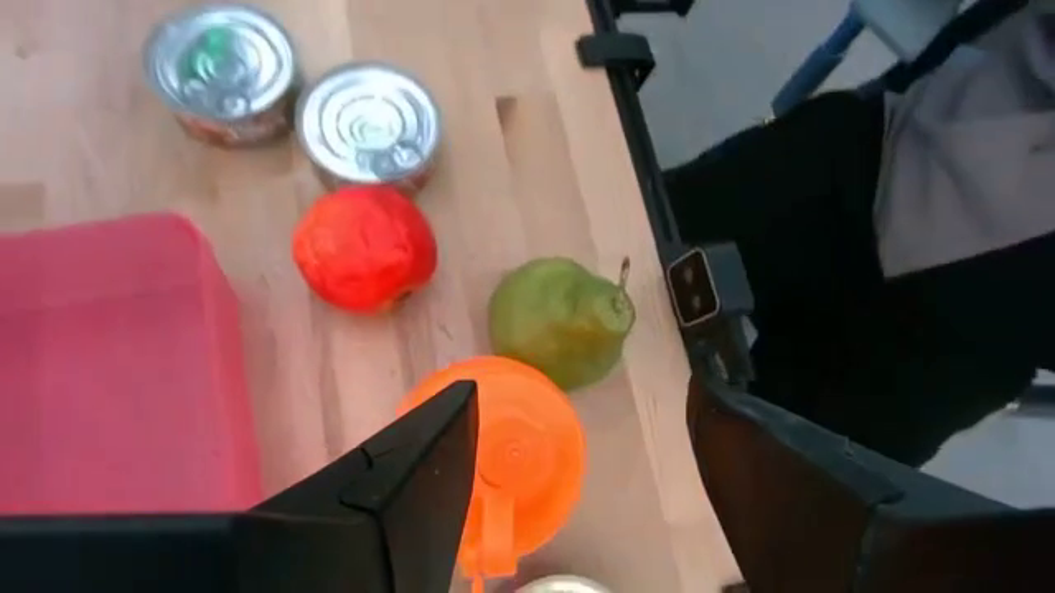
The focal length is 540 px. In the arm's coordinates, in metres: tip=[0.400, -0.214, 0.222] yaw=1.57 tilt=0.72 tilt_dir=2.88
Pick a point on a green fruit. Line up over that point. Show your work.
Green fruit: at (557, 307)
Where the gripper would land: (538, 419)
Error right in the picture ≈ 0.032 m
Error up in the picture ≈ 0.067 m
Picture right, in the arm's axes = (cos(yaw), sin(yaw)) = (cos(1.57), sin(1.57)) = (0.001, 1.000)
Picture up, in the arm's axes = (-sin(yaw), cos(yaw)) = (-1.000, 0.001)
Move = error right × picture right + error up × picture up = 0.032 × (0.001, 1.000) + 0.067 × (-1.000, 0.001) = (-0.067, 0.032) m
Target = tip + move = (0.400, -0.214) + (-0.067, 0.032) = (0.333, -0.182) m
Distance to move = √((-0.067)² + 0.032²) = 0.074 m
Lined up to begin with (within 0.02 m)? 0.074 ≥ 0.02, so no
